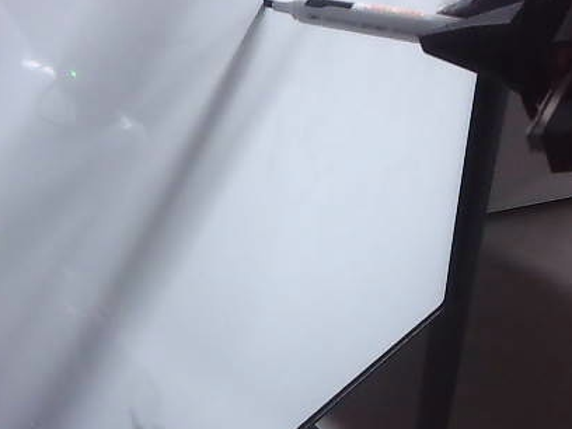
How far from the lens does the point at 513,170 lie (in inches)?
72.31

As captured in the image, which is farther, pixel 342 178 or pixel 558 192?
pixel 558 192

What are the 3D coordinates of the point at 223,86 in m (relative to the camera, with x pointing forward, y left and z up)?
(0.377, 0.037, 0.076)

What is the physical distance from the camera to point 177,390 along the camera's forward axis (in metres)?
0.469

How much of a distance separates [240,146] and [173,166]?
5.3cm

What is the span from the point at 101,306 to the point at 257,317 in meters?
0.156

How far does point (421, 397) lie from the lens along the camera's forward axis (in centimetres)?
92.2

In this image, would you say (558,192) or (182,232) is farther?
(558,192)

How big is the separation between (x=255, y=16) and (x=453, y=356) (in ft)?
1.998

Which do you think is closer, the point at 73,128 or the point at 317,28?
the point at 73,128

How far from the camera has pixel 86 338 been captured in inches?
15.02

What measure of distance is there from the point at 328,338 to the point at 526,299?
122.0 cm

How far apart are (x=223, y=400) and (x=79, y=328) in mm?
184

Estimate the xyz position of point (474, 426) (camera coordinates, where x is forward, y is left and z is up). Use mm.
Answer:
(1399, -403, -456)

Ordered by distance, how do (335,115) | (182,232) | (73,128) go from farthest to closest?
(335,115), (182,232), (73,128)

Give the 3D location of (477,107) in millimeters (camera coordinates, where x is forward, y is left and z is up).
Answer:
(617, -180, 101)

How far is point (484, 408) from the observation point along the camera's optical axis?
143.3cm

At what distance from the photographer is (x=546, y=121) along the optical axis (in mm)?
232

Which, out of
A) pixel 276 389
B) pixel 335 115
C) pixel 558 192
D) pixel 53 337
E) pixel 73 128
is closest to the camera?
pixel 73 128

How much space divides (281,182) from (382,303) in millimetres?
250

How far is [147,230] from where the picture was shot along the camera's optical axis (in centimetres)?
38.1

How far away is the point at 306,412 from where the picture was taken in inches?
25.03

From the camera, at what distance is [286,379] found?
579 mm
